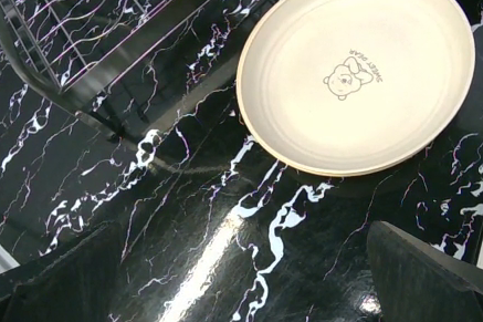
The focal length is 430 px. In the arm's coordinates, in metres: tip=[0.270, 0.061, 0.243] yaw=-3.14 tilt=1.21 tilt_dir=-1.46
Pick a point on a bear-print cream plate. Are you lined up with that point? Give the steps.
Bear-print cream plate: at (356, 66)
Where the gripper would land if lowered straight down: (326, 284)
Error right in the picture: about 0.041 m
Error up in the picture: about 0.188 m
Picture right, in the arm's axes = (cos(yaw), sin(yaw)) = (cos(-3.14), sin(-3.14)) = (-1.000, -0.002)
Picture up, in the arm's axes = (-sin(yaw), cos(yaw)) = (0.002, -1.000)
Move = error right * picture right + error up * picture up = 0.041 * (-1.000, -0.002) + 0.188 * (0.002, -1.000) = (-0.041, -0.188) m
New position = tip + move = (0.270, 0.061) + (-0.041, -0.188) = (0.229, -0.127) m
Distance to move = sqrt((-0.041)^2 + (-0.188)^2) = 0.192 m
Lined up (within 0.02 m)? 0.192 >= 0.02, so no
